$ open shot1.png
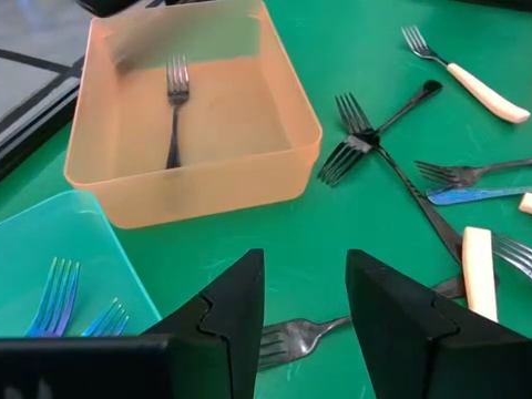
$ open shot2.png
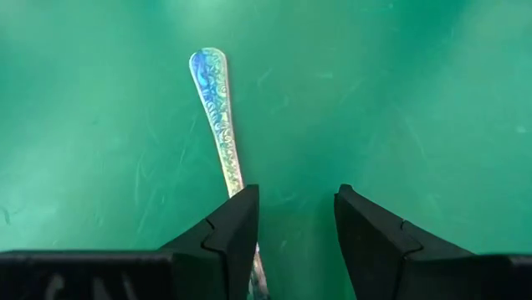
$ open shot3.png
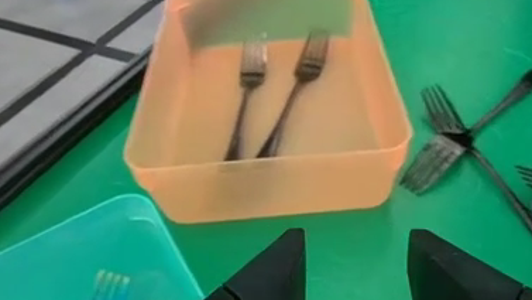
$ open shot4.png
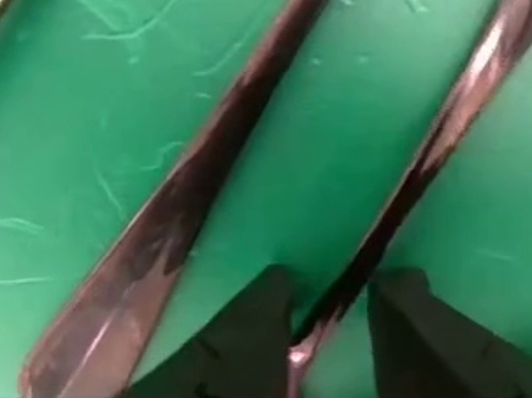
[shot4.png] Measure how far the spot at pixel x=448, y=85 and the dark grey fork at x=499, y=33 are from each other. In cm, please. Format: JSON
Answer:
{"value_cm": 1.2}
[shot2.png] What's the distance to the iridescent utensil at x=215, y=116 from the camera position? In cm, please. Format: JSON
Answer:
{"value_cm": 11.7}
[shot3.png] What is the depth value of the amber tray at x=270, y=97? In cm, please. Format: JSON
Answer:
{"value_cm": 43.2}
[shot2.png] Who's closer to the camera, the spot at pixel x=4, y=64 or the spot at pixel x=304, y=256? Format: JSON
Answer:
{"value": "spot at pixel x=304, y=256"}
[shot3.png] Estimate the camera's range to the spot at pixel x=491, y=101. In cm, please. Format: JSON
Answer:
{"value_cm": 39.9}
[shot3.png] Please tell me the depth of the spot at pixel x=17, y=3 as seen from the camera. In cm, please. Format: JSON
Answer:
{"value_cm": 251.7}
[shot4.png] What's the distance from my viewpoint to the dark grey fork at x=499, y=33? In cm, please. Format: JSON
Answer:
{"value_cm": 9.8}
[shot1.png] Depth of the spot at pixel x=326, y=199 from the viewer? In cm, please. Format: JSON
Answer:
{"value_cm": 31.2}
